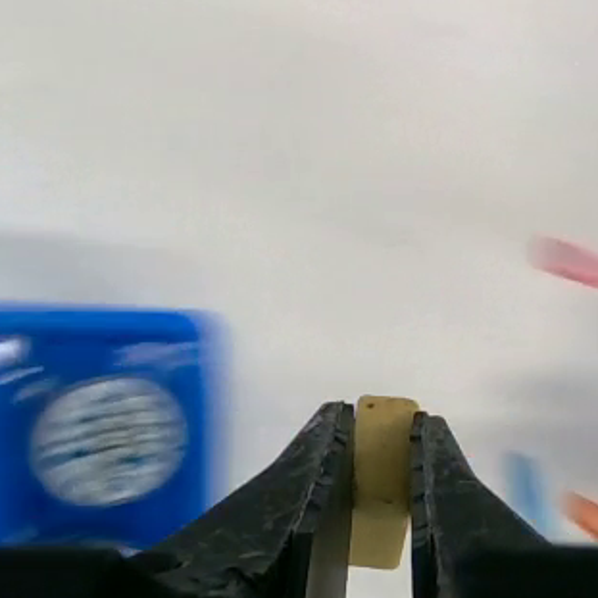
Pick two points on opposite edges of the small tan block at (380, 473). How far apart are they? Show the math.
True span ~ 3.3 cm
Edges: (371, 568), (388, 397)
Span in the image = sqrt((388 - 371)**2 + (568 - 397)**2) = 172 px
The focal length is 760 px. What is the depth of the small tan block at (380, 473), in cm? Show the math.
Depth = focal length * true span / span in the image = 760 * 3.3 / 172 = 14.6 cm
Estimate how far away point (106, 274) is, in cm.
42.7
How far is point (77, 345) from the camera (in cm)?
40.8
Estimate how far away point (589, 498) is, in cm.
60.3
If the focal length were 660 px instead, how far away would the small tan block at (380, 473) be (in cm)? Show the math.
Depth = focal length * true span / span in the image = 660 * 3.3 / 172 = 12.7 cm
